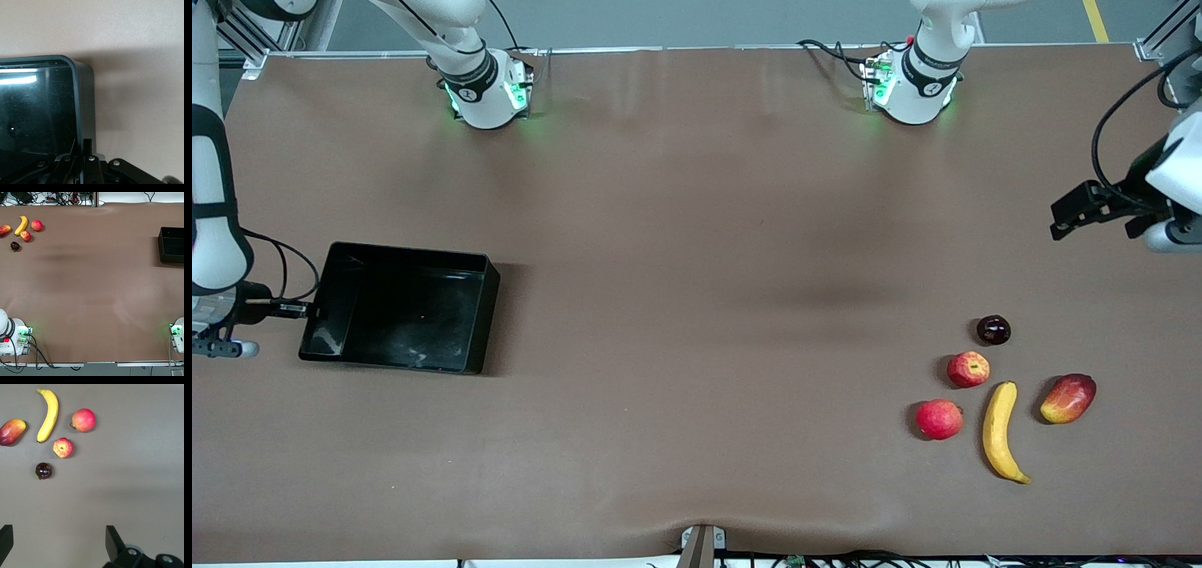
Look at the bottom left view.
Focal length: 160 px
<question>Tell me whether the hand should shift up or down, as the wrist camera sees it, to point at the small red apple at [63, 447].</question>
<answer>In the wrist camera frame, the gripper points at the small red apple at [63, 447] by going up.</answer>
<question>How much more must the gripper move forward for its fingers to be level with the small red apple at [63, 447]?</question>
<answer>Only counting the approach direction, the small red apple at [63, 447] is forward of the fingertip plane by 0.375 m.</answer>
